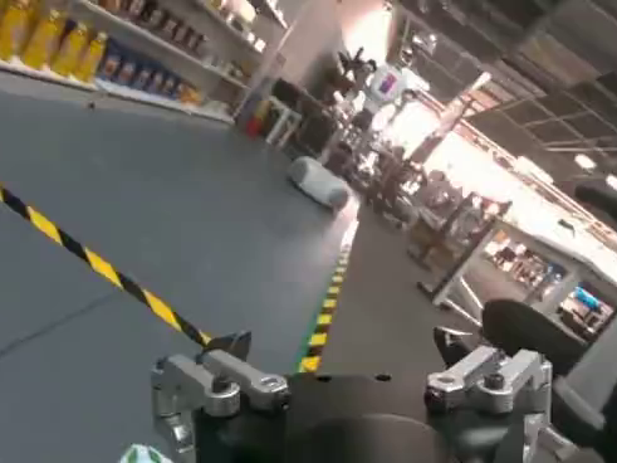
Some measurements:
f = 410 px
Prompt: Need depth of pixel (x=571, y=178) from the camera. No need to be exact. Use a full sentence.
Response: By my estimate, pixel (x=571, y=178) is 4648 millimetres from the camera.

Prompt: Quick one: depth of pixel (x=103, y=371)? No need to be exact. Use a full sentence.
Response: From the lens, pixel (x=103, y=371) is about 735 millimetres away.

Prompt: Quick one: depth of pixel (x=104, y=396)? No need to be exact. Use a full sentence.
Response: The image puts pixel (x=104, y=396) at a depth of 690 millimetres.

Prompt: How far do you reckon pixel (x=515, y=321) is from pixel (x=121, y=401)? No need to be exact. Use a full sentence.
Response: Measured point to point, pixel (x=515, y=321) and pixel (x=121, y=401) are 696 millimetres apart.

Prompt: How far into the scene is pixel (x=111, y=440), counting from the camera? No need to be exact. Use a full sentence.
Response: Relative to the camera, pixel (x=111, y=440) sits at a depth of 632 millimetres.

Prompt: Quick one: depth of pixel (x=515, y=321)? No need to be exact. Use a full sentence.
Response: The scene depth at pixel (x=515, y=321) is 700 millimetres.

